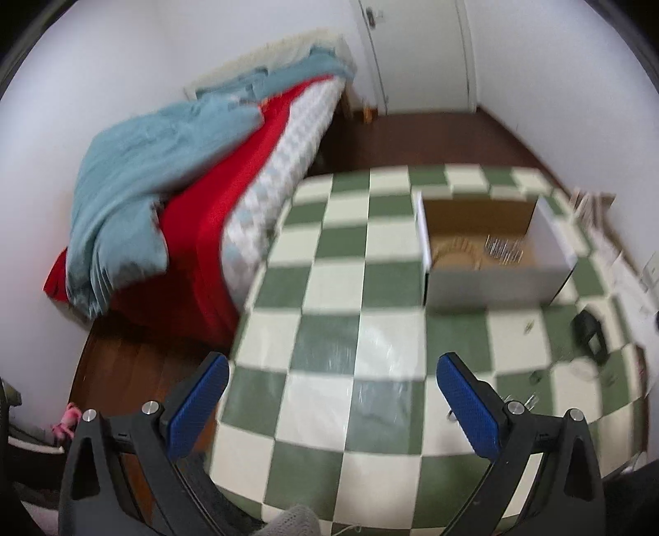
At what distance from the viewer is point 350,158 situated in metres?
1.460

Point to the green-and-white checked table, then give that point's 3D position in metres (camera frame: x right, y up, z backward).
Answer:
[330,330], at (-0.002, -0.060, -0.290)

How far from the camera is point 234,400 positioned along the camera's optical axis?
0.853 feet

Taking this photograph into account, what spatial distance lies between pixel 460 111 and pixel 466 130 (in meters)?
0.544

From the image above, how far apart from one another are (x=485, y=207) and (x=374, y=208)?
0.604 feet

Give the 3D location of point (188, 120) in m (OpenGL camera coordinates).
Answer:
(-0.548, 0.605, -0.702)

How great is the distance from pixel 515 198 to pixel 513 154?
1482 millimetres

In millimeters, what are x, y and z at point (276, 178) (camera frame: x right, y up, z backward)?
(-132, 239, -555)

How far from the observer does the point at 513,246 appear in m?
0.288

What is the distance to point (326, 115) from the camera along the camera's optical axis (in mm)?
952

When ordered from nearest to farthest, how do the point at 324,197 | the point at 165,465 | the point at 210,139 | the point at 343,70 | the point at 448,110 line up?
the point at 165,465 < the point at 324,197 < the point at 210,139 < the point at 343,70 < the point at 448,110

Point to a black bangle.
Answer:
(591, 336)

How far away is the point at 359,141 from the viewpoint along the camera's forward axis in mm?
1599

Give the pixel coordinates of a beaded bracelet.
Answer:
(457, 247)

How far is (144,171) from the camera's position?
1.576ft

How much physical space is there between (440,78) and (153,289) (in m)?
2.438

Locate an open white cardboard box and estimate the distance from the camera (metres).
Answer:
(495, 285), 0.219 metres

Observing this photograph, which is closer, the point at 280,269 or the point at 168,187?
the point at 280,269

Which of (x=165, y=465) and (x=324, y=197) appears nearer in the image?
(x=165, y=465)

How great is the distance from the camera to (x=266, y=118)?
0.848 m

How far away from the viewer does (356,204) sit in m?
0.422
